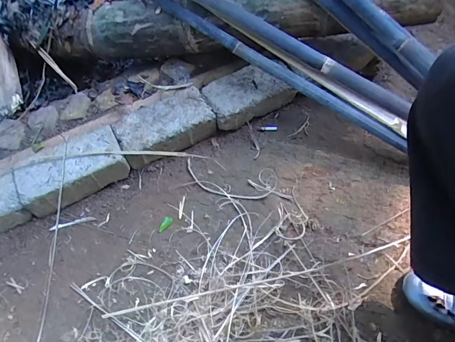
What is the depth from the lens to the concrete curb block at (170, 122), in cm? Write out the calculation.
Edge pixels: (120, 147), (210, 107)
True span across the view ≈ 22.2 cm
Apparent span = √((210 - 120)² + (147 - 107)²) = 98 px
Focal length ≈ 350 px
Depth = focal length · true span / apparent span = 350 · 22.2 / 98 = 79.3 cm
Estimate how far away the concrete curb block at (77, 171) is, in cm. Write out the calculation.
Edge pixels: (19, 196), (120, 148)
True span across the view ≈ 23.5 cm
Apparent span = √((120 - 19)² + (196 - 148)²) = 112 px
Depth = focal length · true span / apparent span = 350 · 23.5 / 112 = 73.4 cm
